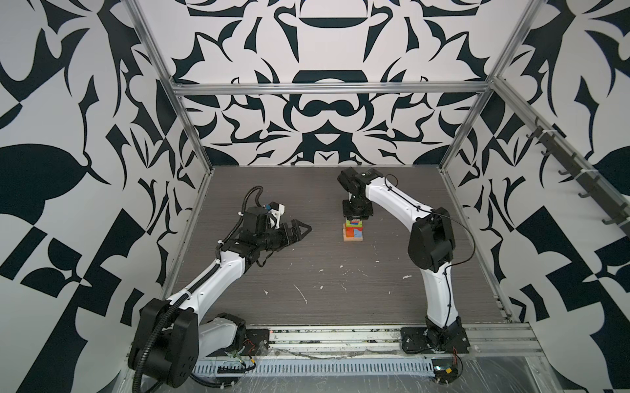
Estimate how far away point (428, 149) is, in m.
1.213
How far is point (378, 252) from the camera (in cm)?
94.8
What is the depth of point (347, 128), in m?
1.123
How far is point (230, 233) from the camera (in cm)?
66.3
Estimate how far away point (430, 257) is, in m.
0.555
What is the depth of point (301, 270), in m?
0.907
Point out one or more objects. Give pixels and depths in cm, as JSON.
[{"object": "red arch wood block", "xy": [350, 231], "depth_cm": 97.1}, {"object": "green flat wood block", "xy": [348, 223], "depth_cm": 94.1}]
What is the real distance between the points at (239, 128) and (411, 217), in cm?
85.7
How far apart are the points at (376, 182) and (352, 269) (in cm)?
38.1
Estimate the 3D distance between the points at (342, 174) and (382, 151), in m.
0.501
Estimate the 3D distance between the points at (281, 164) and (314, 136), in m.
0.241
